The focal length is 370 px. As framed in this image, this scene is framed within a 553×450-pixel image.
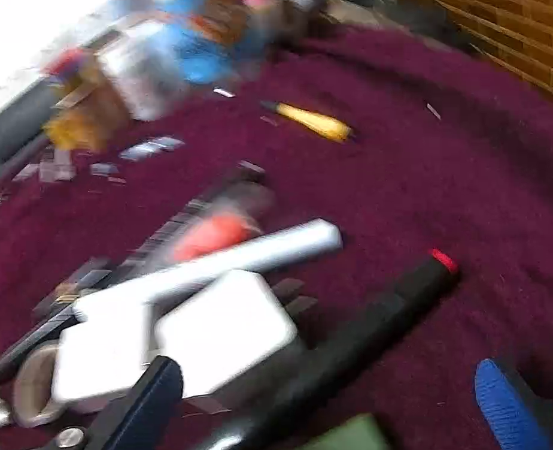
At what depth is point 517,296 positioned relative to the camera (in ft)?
0.431

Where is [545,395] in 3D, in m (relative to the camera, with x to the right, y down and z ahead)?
(0.099, 0.063, 0.099)

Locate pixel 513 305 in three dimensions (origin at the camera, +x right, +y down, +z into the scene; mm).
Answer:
(99, 33, 129)

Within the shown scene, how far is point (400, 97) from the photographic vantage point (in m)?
0.261

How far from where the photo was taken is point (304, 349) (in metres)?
0.151

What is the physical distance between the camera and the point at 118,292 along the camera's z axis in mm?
186

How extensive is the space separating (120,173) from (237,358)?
285mm

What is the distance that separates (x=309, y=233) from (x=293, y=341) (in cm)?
6.0

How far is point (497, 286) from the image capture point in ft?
0.455

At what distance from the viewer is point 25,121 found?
1.277 meters

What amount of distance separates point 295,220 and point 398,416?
0.125 metres

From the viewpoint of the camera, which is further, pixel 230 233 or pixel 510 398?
pixel 230 233

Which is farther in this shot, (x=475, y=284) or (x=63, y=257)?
(x=63, y=257)

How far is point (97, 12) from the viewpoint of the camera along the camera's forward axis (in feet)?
4.259

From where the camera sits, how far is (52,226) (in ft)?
1.153

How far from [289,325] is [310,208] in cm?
9.0

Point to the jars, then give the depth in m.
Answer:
(191, 40), 0.345 m
